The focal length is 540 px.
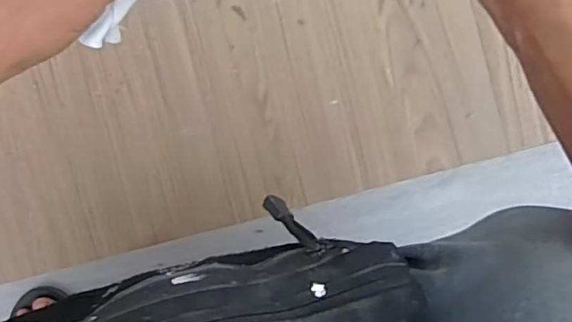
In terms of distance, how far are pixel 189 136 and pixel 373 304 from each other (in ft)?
1.426

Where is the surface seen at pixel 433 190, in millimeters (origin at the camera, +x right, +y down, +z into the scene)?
(169, 38, 681)

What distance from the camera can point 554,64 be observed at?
0.829ft

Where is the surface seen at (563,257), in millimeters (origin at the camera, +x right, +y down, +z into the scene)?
(125, 46, 275)

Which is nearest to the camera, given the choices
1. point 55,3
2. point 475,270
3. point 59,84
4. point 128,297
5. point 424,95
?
point 55,3

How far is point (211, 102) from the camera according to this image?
0.643m

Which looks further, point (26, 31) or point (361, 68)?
point (361, 68)

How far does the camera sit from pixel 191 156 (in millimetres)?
642

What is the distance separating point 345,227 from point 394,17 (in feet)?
0.814

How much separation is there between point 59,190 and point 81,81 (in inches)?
5.29

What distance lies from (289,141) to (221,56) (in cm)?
12.9

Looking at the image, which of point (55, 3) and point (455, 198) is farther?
point (455, 198)

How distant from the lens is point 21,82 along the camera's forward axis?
608mm

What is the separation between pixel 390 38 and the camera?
67.0 cm

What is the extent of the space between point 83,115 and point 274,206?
40.7cm

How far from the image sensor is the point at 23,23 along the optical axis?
0.227 m

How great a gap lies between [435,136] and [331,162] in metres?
0.124

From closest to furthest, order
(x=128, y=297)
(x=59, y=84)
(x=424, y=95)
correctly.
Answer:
(x=128, y=297)
(x=59, y=84)
(x=424, y=95)

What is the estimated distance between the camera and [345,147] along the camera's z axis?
668mm

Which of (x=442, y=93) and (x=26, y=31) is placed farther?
(x=442, y=93)

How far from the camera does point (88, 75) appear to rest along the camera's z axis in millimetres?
618

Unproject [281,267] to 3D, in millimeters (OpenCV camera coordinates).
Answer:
(-4, 54, 272)

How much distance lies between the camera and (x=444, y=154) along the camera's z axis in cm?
68.4
